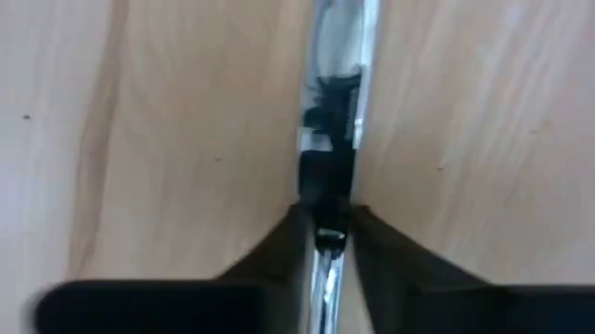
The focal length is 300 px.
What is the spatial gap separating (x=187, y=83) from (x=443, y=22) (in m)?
0.054

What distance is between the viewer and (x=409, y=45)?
6.2 cm

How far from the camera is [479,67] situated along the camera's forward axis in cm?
6.2

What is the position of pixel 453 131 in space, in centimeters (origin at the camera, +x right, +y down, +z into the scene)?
(3.4, -0.8, 6.6)

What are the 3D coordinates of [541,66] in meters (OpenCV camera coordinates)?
(0.051, -0.022, 0.062)

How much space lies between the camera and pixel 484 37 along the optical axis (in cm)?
6.0

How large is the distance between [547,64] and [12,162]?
0.119m

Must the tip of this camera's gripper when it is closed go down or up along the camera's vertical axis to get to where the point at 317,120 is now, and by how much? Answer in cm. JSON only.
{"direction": "up", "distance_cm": 2.9}

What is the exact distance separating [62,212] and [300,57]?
6.6 cm

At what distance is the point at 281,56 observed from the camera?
6.2 cm

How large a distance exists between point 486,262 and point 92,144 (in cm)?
9.8

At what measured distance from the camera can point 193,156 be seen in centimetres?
6.6

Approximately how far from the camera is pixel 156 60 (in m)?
0.061

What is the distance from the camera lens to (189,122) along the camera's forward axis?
0.210ft

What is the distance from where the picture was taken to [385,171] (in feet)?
0.226

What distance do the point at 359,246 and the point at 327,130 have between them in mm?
27

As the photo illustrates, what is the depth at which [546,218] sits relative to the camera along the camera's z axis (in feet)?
0.235

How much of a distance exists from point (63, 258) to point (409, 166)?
0.087m

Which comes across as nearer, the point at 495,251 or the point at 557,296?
the point at 557,296

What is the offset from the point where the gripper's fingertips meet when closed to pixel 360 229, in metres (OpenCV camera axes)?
(0.003, -0.005, -0.043)

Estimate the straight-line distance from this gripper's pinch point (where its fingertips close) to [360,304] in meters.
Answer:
0.033

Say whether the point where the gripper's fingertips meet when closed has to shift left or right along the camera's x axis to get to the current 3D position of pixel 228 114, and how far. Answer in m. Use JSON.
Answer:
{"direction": "left", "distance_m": 0.025}

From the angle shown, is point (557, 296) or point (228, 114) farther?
point (228, 114)

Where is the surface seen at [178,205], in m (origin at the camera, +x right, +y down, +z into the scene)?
(-0.028, 0.008, 0.070)

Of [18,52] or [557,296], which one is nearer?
[557,296]
